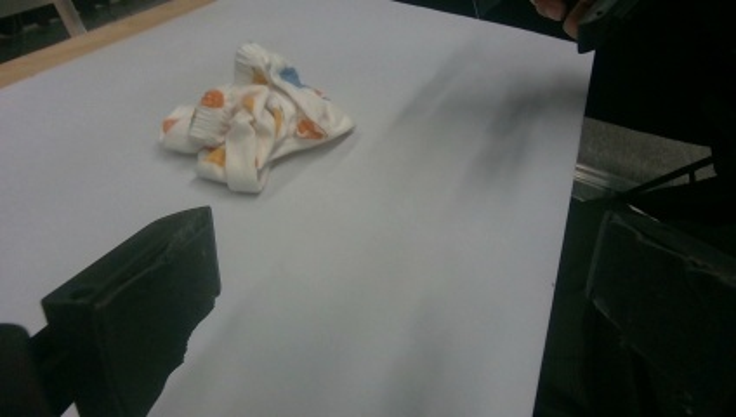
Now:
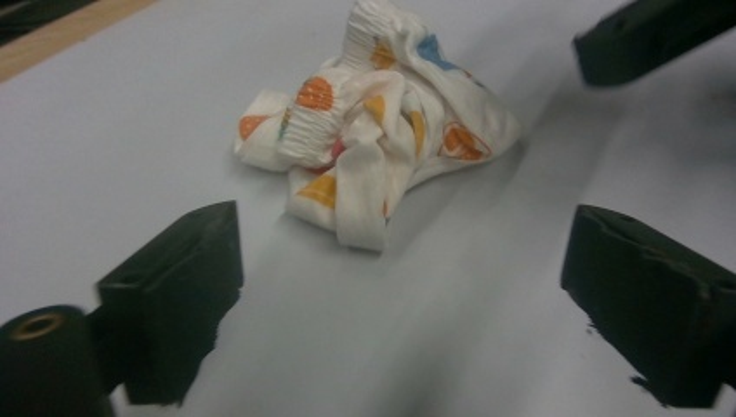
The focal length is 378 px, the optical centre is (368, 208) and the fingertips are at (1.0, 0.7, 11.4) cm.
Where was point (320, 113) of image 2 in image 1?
[215, 110]
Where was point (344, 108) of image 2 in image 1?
[231, 106]
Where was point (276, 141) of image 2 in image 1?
[188, 130]
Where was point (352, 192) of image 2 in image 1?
[235, 154]
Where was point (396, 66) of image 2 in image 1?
[266, 84]
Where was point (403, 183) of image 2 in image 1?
[268, 149]
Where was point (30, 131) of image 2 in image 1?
out of view
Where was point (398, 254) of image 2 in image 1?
[270, 196]
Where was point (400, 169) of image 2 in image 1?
[266, 141]
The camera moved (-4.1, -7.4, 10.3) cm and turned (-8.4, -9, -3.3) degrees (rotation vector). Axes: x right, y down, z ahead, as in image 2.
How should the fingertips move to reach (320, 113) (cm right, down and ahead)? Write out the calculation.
Same point in image 1: (215, 110)
Lens distortion: small
Without the rotation = (215, 110) rotated by (8.4, 9, 3.3) degrees = (282, 47)
Disparity in y = 47 - 113 = -66 px
Pixels from centre = 47 - 208 = -161 px
Depth = (focal length * move down - pixels from centre * move ahead) / disparity = (378 * (-7.4) - (-161) * 10.3) / (-66) = (-2797.2 - (-1658.3)) / (-66) = -1138.9 / (-66) = 17.3 cm
Right of the camera = (x - centre x) * depth / focal length = (320 - 368) * 17.3 / 378 = -2.2 cm
Down from the camera = (y - centre y) * depth / focal length = (113 - 208) * 17.3 / 378 = -4.3 cm
Offset = (right, down, depth) - fingertips = (-2.2, -4.3, 17.3) - (1.0, 0.7, 11.4) = (-3.2, -5.0, 5.9) cm
Between the fingers? no
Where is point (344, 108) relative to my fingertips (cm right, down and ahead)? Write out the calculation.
Same point in image 1: (231, 106)
Lens distortion: small
Without the rotation = (231, 106) rotated by (8.4, 9, 3.3) degrees = (297, 43)
Disparity in y = 43 - 108 = -65 px
Pixels from centre = 43 - 208 = -165 px
Depth = (focal length * move down - pixels from centre * move ahead) / disparity = (378 * (-7.4) - (-165) * 10.3) / (-65) = (-2797.2 - (-1699.5)) / (-65) = -1097.7 / (-65) = 16.9 cm
Right of the camera = (x - centre x) * depth / focal length = (344 - 368) * 16.9 / 378 = -1.1 cm
Down from the camera = (y - centre y) * depth / focal length = (108 - 208) * 16.9 / 378 = -4.5 cm
Offset = (right, down, depth) - fingertips = (-1.1, -4.5, 16.9) - (1.0, 0.7, 11.4) = (-2.1, -5.2, 5.5) cm
Between the fingers? no
